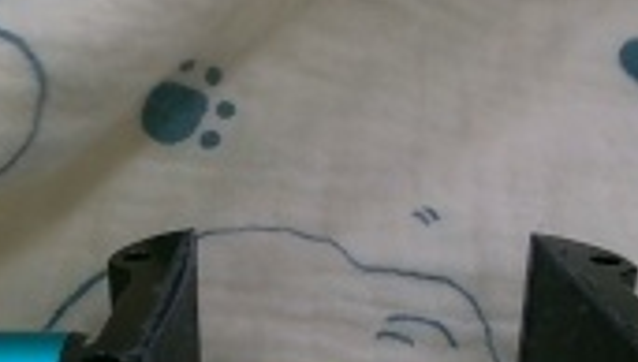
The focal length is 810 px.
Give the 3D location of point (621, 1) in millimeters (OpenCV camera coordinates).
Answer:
(57, -34, 161)

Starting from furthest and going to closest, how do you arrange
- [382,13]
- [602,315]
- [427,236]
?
[382,13] → [427,236] → [602,315]

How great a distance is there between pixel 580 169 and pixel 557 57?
1.15 inches

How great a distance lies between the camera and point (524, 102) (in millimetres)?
139

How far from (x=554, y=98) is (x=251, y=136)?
5.4 centimetres

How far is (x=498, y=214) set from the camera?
11.7 cm

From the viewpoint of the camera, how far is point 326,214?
113 mm

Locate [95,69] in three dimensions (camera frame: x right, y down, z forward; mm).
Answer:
(-28, -14, 103)

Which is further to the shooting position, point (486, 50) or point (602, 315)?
point (486, 50)

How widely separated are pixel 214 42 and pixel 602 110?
6.6 cm

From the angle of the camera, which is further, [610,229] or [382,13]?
[382,13]

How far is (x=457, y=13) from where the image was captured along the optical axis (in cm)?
14.6

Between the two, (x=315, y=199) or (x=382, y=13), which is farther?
(x=382, y=13)

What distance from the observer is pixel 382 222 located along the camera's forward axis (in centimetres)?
11.4

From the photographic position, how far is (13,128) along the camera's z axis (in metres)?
0.10

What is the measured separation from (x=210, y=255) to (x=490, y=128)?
5.3 centimetres

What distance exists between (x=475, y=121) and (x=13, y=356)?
0.08m

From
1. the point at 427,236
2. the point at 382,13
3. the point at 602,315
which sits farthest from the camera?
the point at 382,13

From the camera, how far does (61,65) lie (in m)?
0.10

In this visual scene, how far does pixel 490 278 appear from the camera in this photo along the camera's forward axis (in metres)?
0.11

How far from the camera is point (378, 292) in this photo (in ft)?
0.34

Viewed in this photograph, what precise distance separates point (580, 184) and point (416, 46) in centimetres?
3.6

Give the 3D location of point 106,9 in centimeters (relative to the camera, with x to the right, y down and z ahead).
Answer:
(-2.7, -2.2, 10.5)
